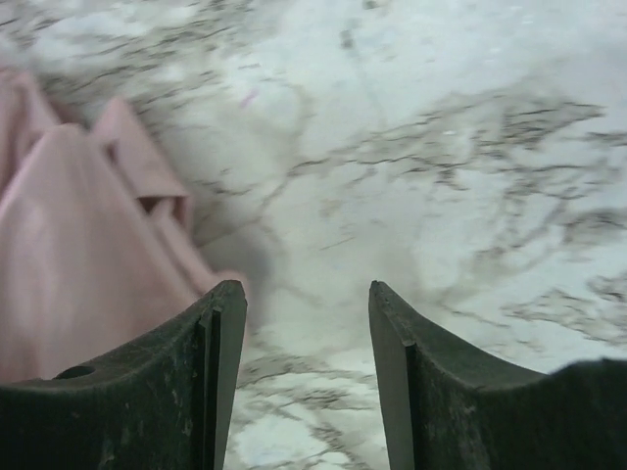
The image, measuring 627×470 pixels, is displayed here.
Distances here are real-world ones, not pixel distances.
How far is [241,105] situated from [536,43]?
5.00 inches

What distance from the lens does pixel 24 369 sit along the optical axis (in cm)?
15.2

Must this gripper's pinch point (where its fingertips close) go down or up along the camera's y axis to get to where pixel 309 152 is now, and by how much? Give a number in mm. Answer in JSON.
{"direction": "up", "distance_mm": 58}

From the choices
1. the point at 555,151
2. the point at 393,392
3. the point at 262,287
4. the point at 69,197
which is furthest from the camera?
the point at 262,287

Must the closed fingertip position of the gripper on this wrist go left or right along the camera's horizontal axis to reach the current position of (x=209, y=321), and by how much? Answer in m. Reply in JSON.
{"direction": "left", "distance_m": 0.023}

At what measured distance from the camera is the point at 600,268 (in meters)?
0.198

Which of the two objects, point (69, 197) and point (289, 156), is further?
point (289, 156)

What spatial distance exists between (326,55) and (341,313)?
0.126 meters

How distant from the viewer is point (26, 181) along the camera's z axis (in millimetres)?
154

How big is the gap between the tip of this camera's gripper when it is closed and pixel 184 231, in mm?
75

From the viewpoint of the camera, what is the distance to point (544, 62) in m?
0.172

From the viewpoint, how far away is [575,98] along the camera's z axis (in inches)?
6.89

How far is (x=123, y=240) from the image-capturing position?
17.3 cm

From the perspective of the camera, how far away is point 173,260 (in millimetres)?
186

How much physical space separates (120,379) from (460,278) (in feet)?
0.578

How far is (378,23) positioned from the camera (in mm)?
175

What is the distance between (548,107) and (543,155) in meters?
0.020

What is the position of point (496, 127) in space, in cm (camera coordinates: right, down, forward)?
(8.0, -4.7, 18.3)

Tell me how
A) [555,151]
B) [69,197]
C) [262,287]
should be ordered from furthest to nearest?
1. [262,287]
2. [555,151]
3. [69,197]

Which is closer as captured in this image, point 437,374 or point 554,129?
point 437,374

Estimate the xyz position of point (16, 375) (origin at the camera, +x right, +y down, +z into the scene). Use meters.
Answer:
(-0.106, 0.050, 0.151)

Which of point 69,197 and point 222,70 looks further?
point 222,70

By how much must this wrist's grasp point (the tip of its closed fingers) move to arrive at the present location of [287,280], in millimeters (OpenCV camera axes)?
(-10, 4, 73)

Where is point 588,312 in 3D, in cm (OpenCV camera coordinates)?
(13.6, 3.9, 20.6)

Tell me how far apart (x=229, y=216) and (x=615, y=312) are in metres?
0.197

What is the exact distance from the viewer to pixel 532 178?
7.42 inches

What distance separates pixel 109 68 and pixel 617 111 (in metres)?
0.224
